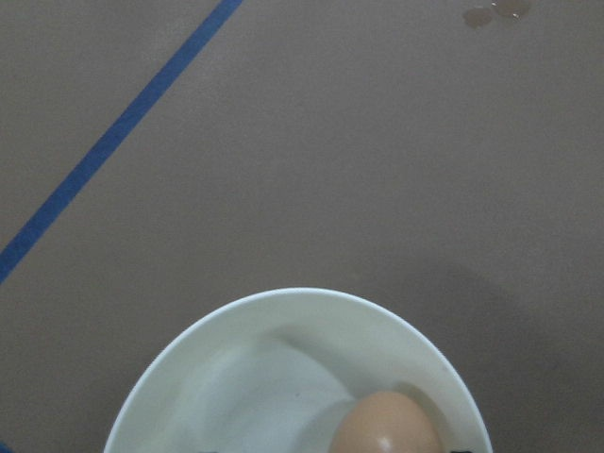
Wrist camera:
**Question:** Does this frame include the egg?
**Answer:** yes

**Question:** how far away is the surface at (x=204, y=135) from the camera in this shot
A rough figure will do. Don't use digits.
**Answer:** two hundred sixteen millimetres

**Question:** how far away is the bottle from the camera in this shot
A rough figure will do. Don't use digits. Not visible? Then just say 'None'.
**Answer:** None

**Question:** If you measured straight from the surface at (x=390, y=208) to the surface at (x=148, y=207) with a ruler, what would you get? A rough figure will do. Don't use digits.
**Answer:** one hundred thirteen millimetres

